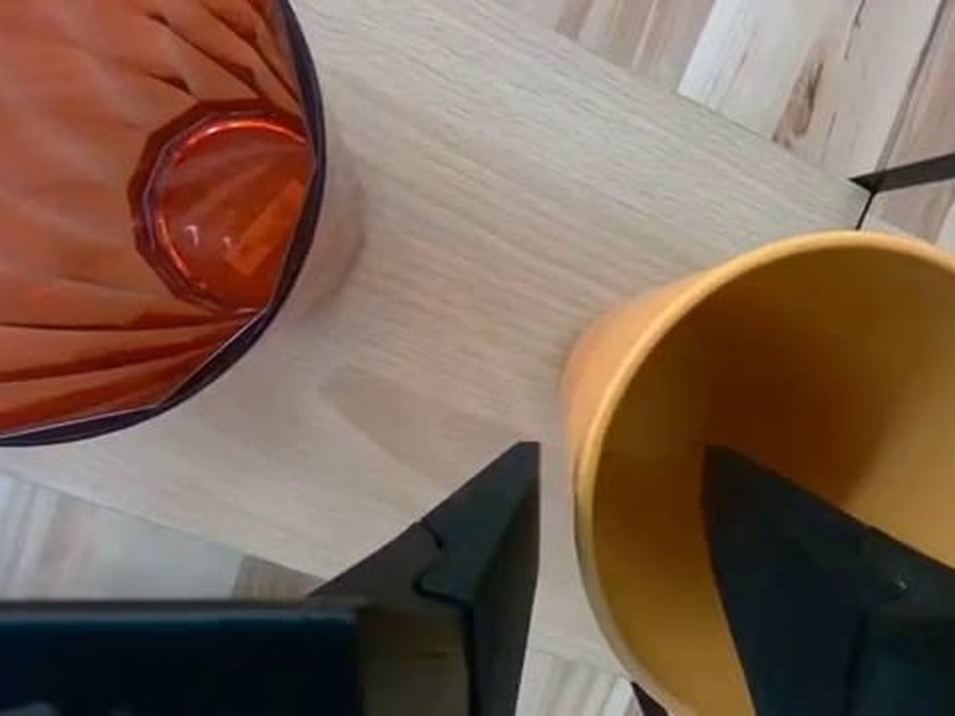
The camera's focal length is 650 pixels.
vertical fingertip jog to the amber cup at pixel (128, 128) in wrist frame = up: 56mm
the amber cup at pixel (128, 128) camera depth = 178mm
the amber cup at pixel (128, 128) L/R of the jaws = left
